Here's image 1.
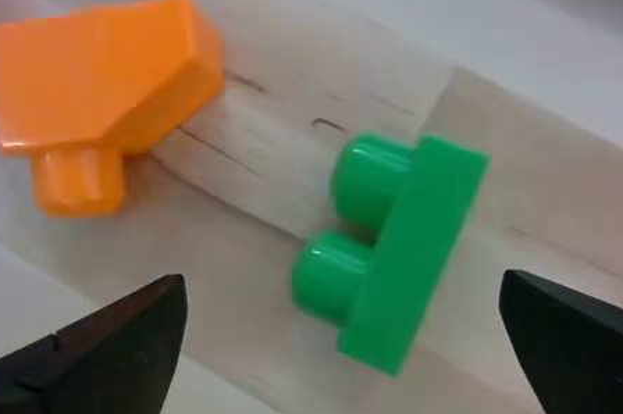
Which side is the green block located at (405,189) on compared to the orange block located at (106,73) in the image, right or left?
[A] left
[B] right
B
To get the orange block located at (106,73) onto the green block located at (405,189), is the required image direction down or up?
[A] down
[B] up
A
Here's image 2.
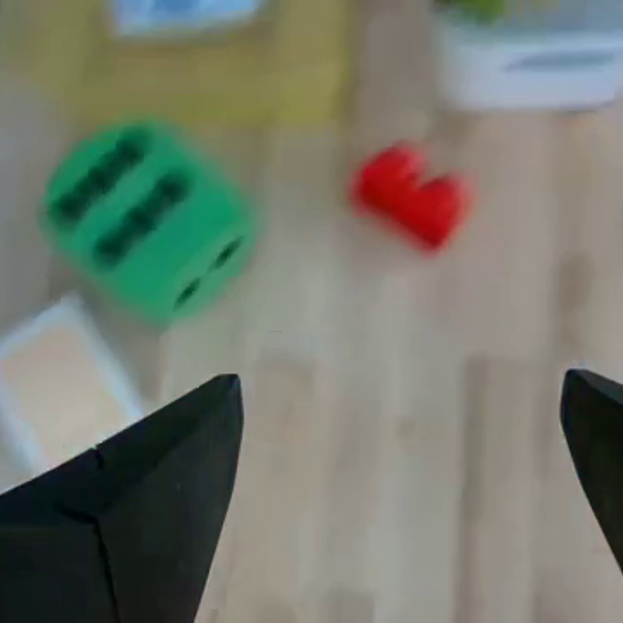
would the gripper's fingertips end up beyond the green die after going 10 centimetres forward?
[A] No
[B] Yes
A
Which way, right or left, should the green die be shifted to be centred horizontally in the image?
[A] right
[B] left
A
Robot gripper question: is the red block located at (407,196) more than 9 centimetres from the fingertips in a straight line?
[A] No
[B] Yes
B
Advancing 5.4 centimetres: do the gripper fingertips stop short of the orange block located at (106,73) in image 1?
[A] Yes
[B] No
B
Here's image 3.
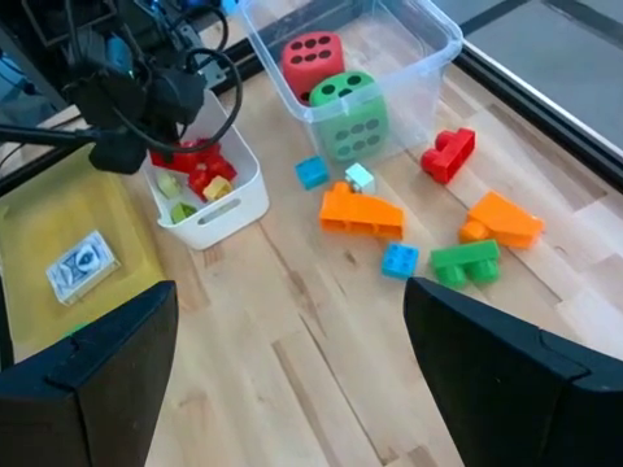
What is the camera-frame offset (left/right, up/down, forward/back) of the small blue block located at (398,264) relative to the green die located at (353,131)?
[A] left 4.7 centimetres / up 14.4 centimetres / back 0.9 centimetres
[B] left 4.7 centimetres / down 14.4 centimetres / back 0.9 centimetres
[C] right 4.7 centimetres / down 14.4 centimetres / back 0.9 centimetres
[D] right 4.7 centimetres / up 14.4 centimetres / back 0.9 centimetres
C
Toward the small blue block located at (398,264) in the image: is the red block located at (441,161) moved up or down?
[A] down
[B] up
A
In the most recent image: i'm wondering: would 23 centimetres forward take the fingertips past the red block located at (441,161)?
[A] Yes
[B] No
B
